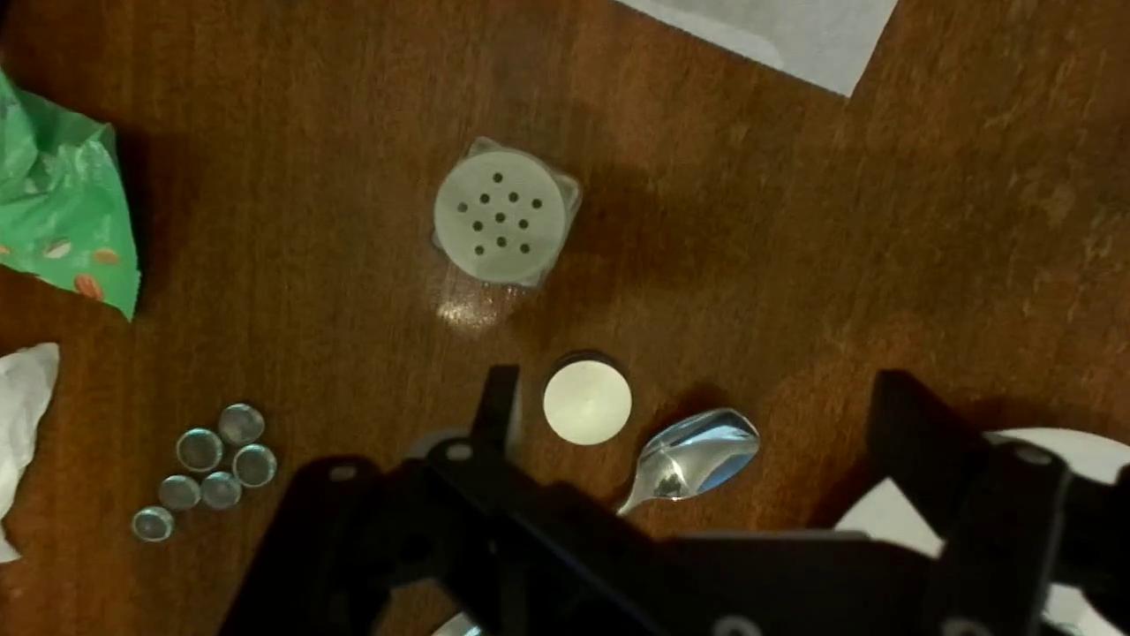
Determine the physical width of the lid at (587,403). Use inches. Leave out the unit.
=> 1.7
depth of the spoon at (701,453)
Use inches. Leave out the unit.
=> 11.8
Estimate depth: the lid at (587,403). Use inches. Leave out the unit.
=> 11.9
